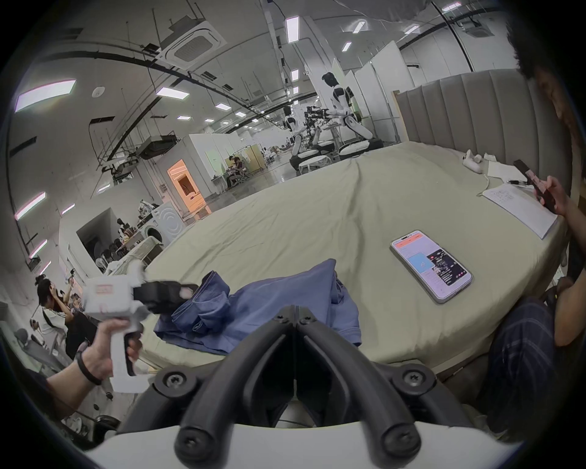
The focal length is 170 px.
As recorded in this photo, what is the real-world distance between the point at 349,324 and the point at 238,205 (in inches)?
42.91

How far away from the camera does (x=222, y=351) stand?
21.9 centimetres

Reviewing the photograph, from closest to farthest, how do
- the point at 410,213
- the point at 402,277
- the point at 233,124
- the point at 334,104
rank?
the point at 402,277
the point at 410,213
the point at 334,104
the point at 233,124

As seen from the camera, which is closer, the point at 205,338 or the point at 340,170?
the point at 205,338

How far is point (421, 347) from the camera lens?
135 millimetres

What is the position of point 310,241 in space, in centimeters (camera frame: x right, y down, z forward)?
(4.1, 1.6, 40.5)

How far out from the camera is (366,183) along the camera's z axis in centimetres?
56.3

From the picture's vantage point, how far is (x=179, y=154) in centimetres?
614.9

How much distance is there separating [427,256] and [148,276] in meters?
1.148

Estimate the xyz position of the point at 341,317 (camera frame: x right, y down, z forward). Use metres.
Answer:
(0.056, 0.095, 0.181)

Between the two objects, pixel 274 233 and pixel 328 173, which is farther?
pixel 328 173

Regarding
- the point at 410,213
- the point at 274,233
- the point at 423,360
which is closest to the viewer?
the point at 423,360

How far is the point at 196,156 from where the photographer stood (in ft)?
20.599

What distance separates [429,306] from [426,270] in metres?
0.056

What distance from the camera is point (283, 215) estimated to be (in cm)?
61.9

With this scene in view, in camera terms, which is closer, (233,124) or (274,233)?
(274,233)

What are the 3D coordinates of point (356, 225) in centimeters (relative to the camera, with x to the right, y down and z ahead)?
(14.7, -2.1, 38.1)

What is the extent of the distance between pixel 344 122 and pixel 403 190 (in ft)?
7.973

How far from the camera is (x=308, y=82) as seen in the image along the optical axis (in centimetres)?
604.8

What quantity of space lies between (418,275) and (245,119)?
29.763 feet

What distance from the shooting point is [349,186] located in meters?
0.609

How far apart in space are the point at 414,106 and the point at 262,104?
8.592 m

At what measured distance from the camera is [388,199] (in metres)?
0.419
